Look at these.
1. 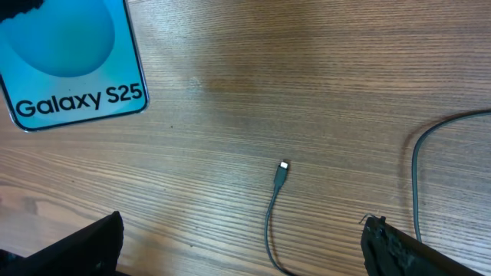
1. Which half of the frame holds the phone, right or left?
left
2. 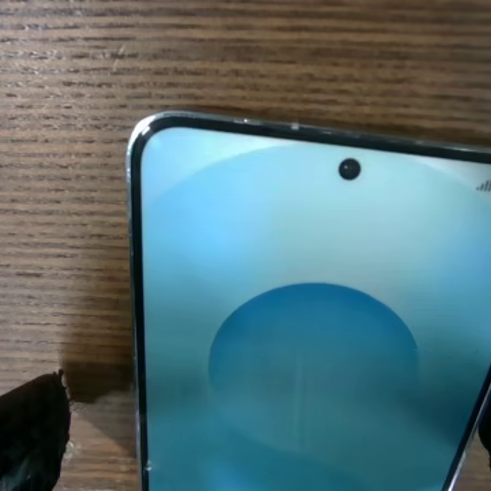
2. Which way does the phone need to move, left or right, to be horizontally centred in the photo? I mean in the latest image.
left
